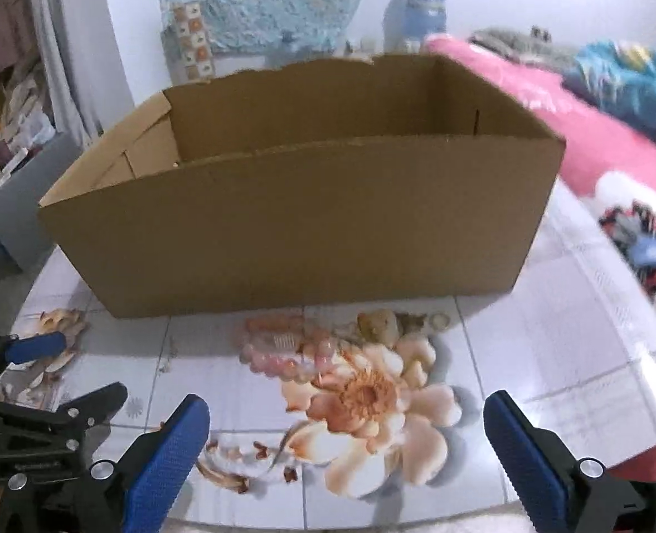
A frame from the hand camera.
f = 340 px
Point to an open cardboard box, then give the depth in mm. (305, 238), 174 mm
Please estimate how far point (341, 137) lies from point (100, 440). 347 mm
